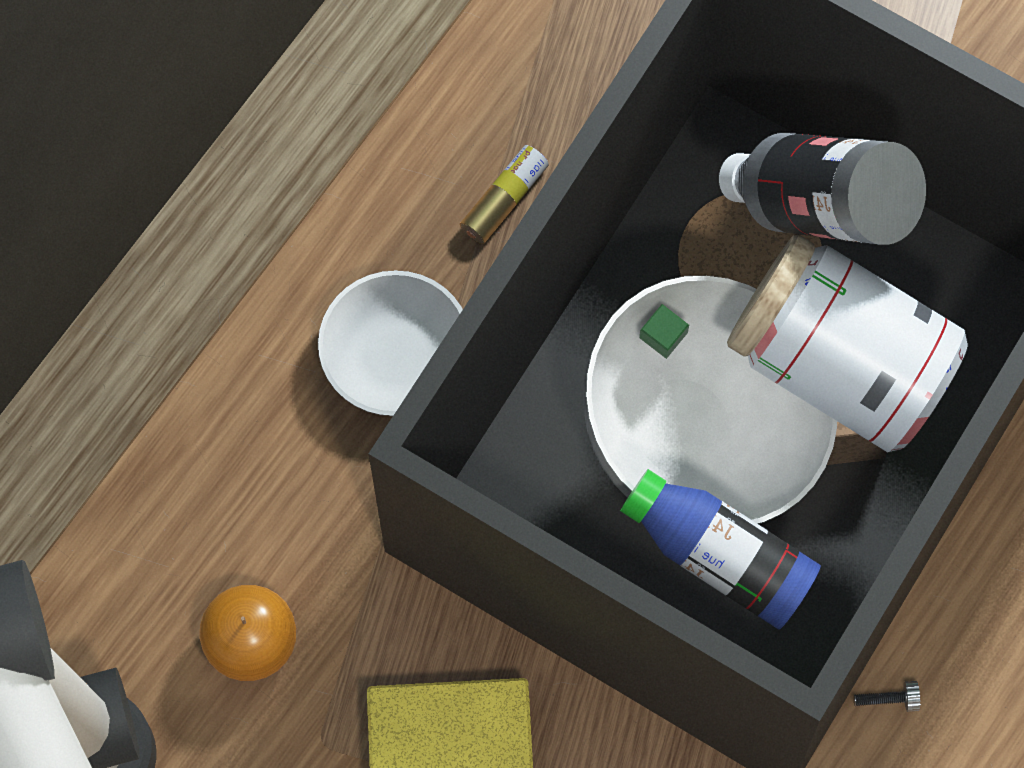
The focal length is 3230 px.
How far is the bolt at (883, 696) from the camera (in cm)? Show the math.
Actual span ≈ 4.1 cm
Edges: (853, 696), (919, 696)
Span in the image = 919 - 853 = 66 px
Depth = focal length * actual span / span in the image = 3230 * 4.1 / 66 = 200.7 cm
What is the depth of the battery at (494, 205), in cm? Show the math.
Actual span ≈ 7.3 cm
Edges: (469, 236), (539, 152)
Span in the image = sqrt((539 - 469)^2 + (236 - 152)^2) = 109 px
Depth = focal length * actual span / span in the image = 3230 * 7.3 / 109 = 216.3 cm
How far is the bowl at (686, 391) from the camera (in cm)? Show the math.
Actual span ≈ 15.8 cm
Edges: (630, 299), (765, 520)
Span in the image = sqrt((765 - 630)^2 + (520 - 299)^2) = 259 px
Depth = focal length * actual span / span in the image = 3230 * 15.8 / 259 = 197.0 cm
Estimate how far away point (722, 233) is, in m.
2.128
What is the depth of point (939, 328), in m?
1.914
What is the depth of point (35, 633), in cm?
146.9
